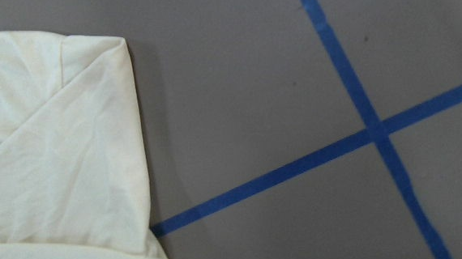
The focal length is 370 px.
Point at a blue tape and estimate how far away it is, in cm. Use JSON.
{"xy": [359, 140], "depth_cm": 24.5}
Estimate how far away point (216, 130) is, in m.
0.267
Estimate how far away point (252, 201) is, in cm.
26.2
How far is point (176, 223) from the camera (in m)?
0.275
